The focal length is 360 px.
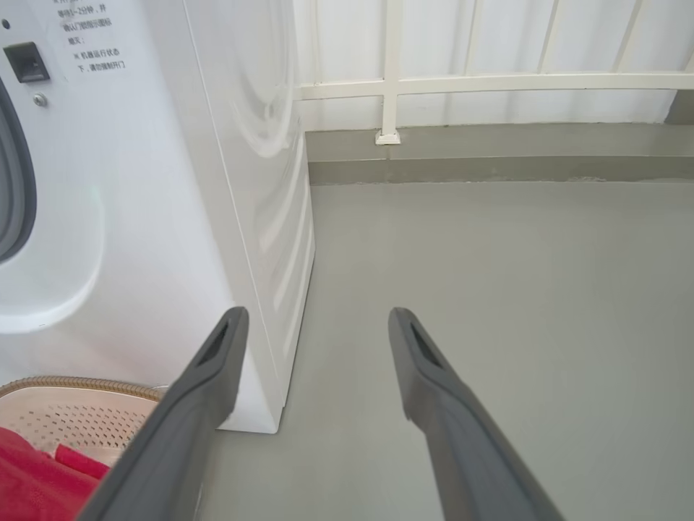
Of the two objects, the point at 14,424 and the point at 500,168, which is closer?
the point at 14,424

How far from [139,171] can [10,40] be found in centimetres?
10.8

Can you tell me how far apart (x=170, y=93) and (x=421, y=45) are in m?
1.082

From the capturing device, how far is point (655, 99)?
3.985 feet

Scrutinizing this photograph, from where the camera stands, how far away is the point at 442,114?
4.136 feet

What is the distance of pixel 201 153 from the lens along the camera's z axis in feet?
0.802

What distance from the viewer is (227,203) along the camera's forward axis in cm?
29.0

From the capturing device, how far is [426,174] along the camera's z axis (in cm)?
108.9

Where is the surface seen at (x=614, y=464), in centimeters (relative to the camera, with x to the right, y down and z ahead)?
(34.5, 26.3, 46.4)

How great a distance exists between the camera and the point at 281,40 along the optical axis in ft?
1.647

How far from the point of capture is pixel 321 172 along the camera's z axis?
1.099 metres

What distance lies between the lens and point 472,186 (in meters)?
1.078

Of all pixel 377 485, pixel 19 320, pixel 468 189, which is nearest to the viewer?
pixel 19 320

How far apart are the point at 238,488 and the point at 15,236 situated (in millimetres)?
389

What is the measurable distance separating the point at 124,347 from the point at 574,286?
783mm

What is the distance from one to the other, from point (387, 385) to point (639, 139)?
43.55 inches

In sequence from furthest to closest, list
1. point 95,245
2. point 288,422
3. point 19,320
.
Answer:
point 288,422, point 19,320, point 95,245

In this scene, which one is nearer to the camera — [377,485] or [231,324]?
[231,324]

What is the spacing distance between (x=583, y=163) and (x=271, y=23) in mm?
947

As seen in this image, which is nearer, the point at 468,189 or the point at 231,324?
the point at 231,324

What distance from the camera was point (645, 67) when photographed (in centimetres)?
113.9

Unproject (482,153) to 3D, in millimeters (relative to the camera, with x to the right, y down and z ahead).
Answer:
(379, -303, 1083)

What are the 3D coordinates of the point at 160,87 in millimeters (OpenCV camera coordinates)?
(-108, -100, 201)
